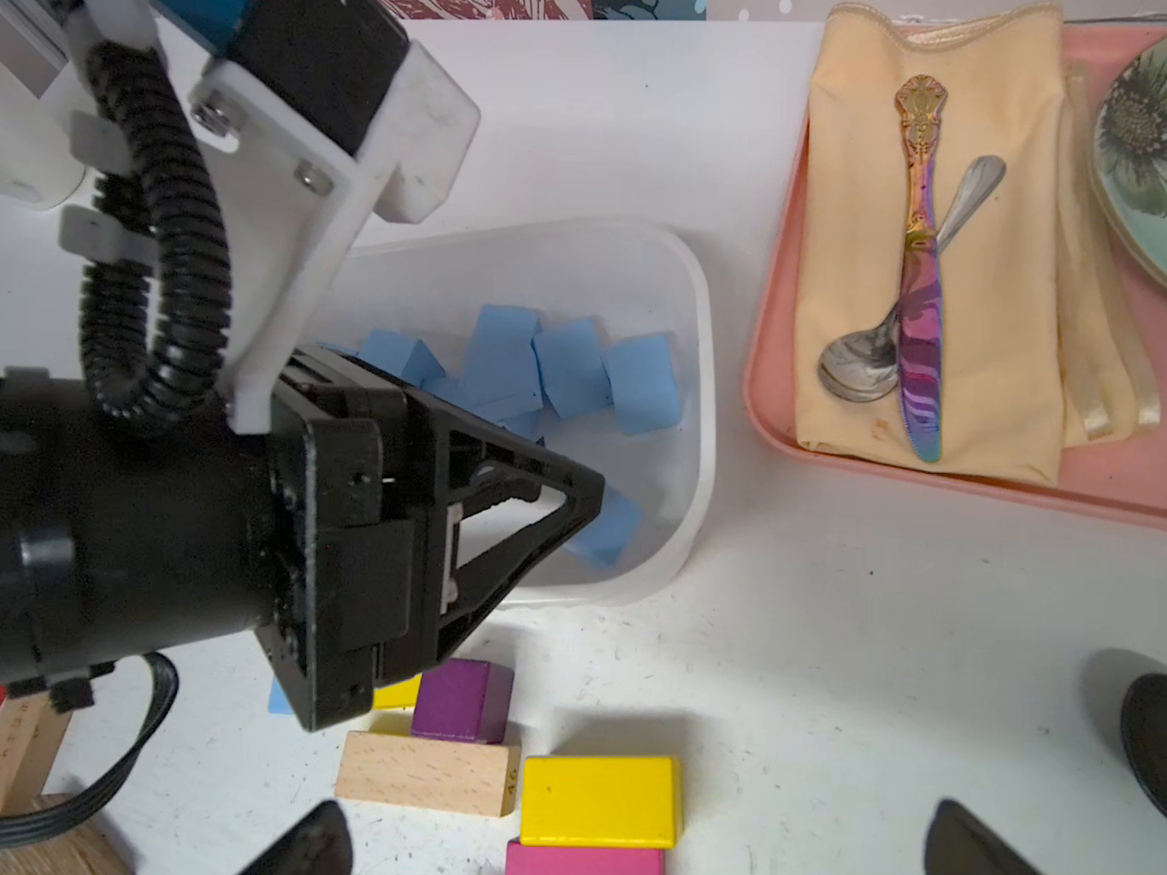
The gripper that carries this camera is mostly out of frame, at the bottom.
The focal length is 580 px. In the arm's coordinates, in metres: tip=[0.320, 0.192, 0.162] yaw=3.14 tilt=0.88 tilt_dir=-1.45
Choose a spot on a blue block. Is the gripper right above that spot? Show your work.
Blue block: pixel (639, 360)
Spot straight below the gripper: (696, 798)
Error right in the image ≈ -0.018 m
Error up in the image ≈ 0.174 m
Image right, in the arm's axes = (cos(yaw), sin(yaw)) = (cos(3.14), sin(3.14)) = (-1.000, 0.002)
Image up, in the arm's axes = (-sin(yaw), cos(yaw)) = (-0.002, -1.000)
Move = error right × image right + error up × image up = -0.018 × (-1.000, 0.002) + 0.174 × (-0.002, -1.000) = (0.018, -0.174) m
New position = tip + move = (0.320, 0.192) + (0.018, -0.174) = (0.338, 0.018) m
Distance to move = √(0.018² + (-0.174)²) = 0.175 m
Lined up (within 0.02 m)? 0.175 ≥ 0.02, so no
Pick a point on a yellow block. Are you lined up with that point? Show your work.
Yellow block: pixel (593, 801)
Spot straight below the gripper: (696, 798)
Error right in the image ≈ -0.036 m
Error up in the image ≈ 0.000 m
Image right, in the arm's axes = (cos(yaw), sin(yaw)) = (cos(3.14), sin(3.14)) = (-1.000, 0.002)
Image up, in the arm's axes = (-sin(yaw), cos(yaw)) = (-0.002, -1.000)
Move = error right × image right + error up × image up = -0.036 × (-1.000, 0.002) + 0.000 × (-0.002, -1.000) = (0.036, 0.000) m
New position = tip + move = (0.320, 0.192) + (0.036, 0.000) = (0.356, 0.192) m
Distance to move = √(0.036² + 0.000²) = 0.036 m
Lined up (within 0.02 m)? 0.036 ≥ 0.02, so no
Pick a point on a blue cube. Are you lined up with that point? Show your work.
Blue cube: pixel (570, 345)
Spot straight below the gripper: (696, 798)
Error right in the image ≈ -0.051 m
Error up in the image ≈ 0.185 m
Image right, in the arm's axes = (cos(yaw), sin(yaw)) = (cos(3.14), sin(3.14)) = (-1.000, 0.002)
Image up, in the arm's axes = (-sin(yaw), cos(yaw)) = (-0.002, -1.000)
Move = error right × image right + error up × image up = -0.051 × (-1.000, 0.002) + 0.185 × (-0.002, -1.000) = (0.051, -0.185) m
New position = tip + move = (0.320, 0.192) + (0.051, -0.185) = (0.371, 0.007) m
Distance to move = √(0.051² + (-0.185)²) = 0.192 m
Lined up (within 0.02 m)? 0.192 ≥ 0.02, so no
